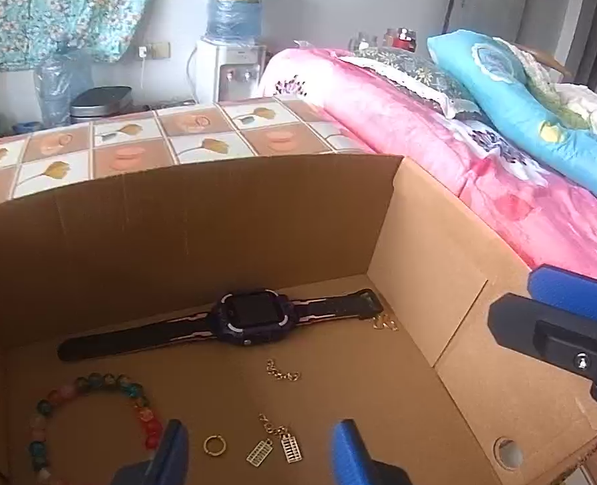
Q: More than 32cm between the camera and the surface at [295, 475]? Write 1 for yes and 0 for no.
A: 0
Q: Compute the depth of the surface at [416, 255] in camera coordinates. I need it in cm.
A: About 28.2cm.
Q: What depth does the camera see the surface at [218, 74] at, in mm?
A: That's 1815mm.
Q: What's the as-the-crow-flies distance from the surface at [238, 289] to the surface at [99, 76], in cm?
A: Looks like 186.1cm.
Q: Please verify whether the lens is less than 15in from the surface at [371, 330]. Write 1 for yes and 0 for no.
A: 1
